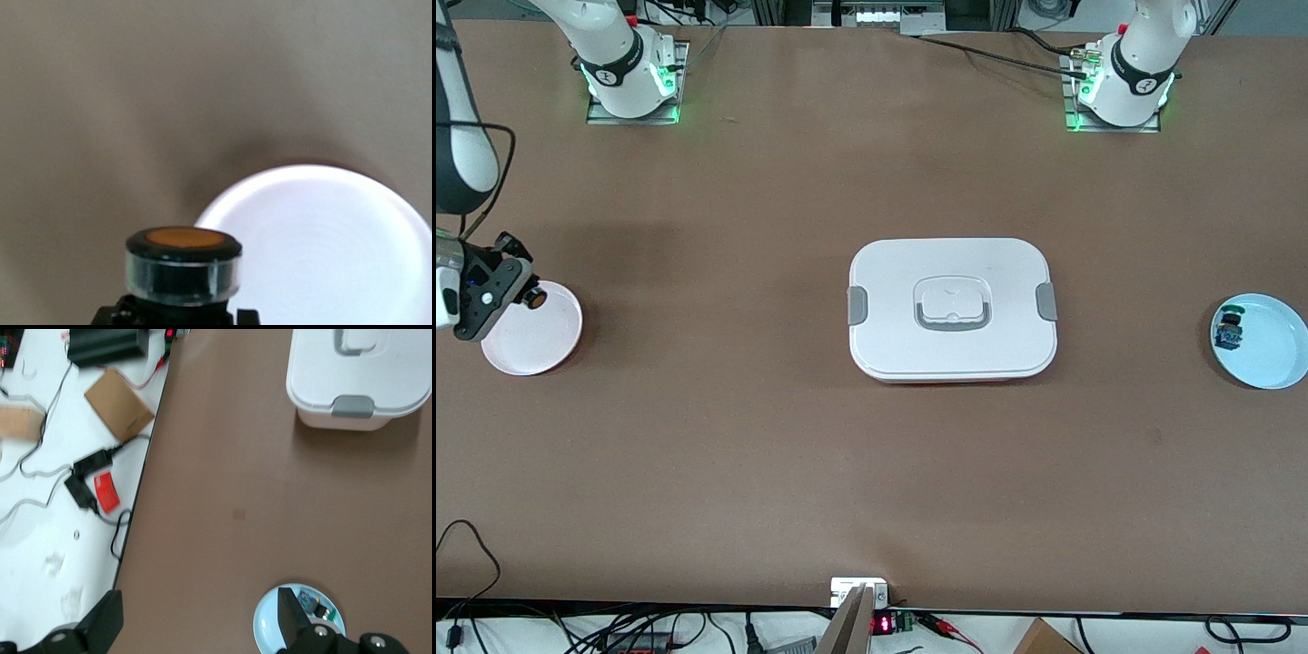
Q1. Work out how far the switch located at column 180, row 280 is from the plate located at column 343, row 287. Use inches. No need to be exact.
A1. 10

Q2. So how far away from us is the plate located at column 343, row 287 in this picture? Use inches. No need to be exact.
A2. 14

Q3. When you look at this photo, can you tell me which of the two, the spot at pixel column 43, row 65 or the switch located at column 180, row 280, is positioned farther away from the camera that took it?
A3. spot at pixel column 43, row 65

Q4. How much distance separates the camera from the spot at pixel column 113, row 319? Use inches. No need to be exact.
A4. 6

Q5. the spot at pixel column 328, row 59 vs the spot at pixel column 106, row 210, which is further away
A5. spot at pixel column 106, row 210

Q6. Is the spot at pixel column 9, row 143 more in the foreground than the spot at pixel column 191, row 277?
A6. Nope

